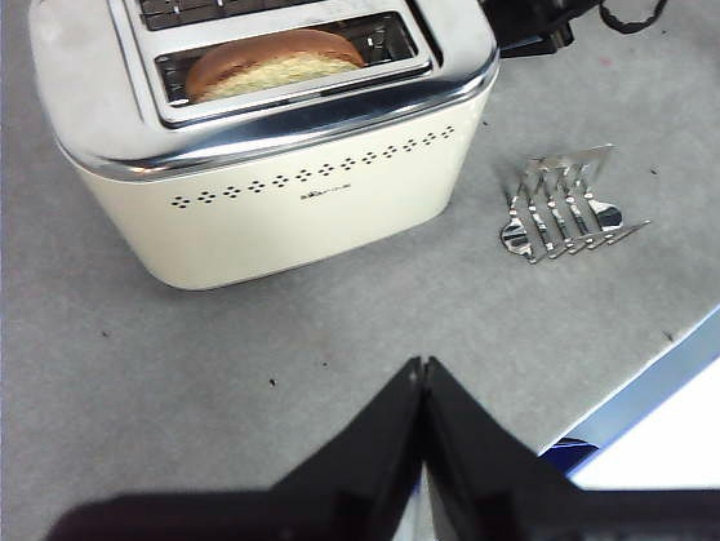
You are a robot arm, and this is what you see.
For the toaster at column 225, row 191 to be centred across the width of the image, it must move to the right.
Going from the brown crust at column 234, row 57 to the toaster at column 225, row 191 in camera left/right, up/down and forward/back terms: 0.6 centimeters left, 7.1 centimeters down and 0.3 centimeters forward.
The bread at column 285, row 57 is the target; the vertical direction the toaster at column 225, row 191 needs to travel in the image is up.
